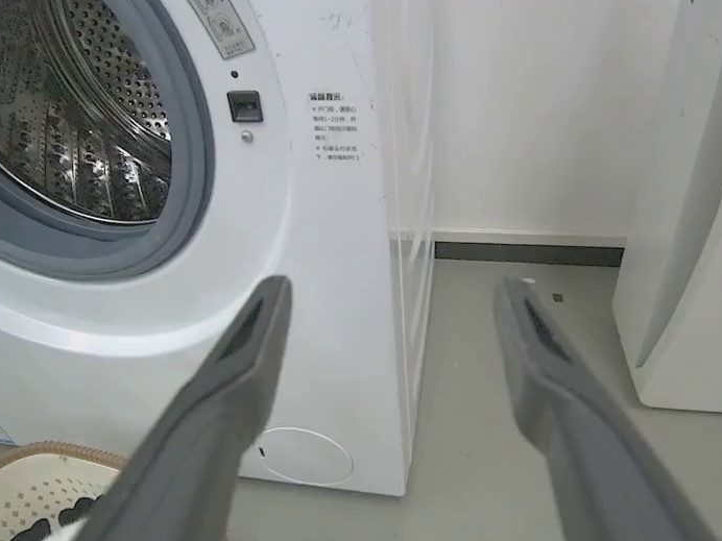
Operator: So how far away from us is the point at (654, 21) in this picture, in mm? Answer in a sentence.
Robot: The camera is separated from the point at (654, 21) by 686 mm.
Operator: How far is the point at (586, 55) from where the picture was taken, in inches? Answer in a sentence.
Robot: The camera sees the point at (586, 55) at a depth of 28.8 in.
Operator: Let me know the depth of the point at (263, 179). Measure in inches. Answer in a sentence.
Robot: Along the camera's viewing axis, the point at (263, 179) is 15.5 in out.
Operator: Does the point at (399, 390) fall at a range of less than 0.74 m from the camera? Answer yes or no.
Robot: Yes
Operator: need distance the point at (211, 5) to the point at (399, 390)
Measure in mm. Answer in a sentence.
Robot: The 3D distance between the point at (211, 5) and the point at (399, 390) comes to 351 mm.
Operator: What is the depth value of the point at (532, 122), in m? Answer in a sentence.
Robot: Relative to the camera, the point at (532, 122) sits at a depth of 0.807 m.
